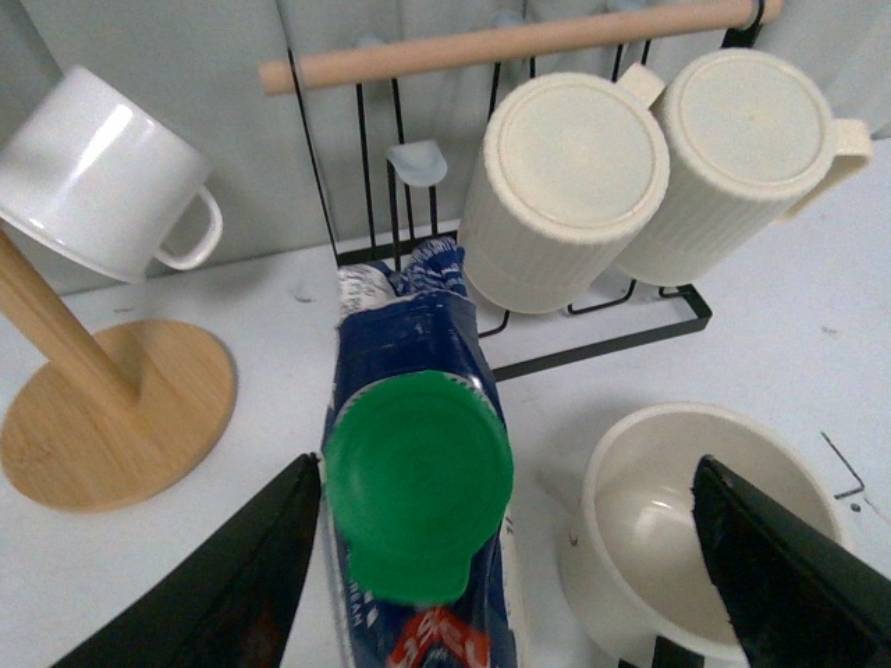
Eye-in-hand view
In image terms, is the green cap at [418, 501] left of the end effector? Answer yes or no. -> yes
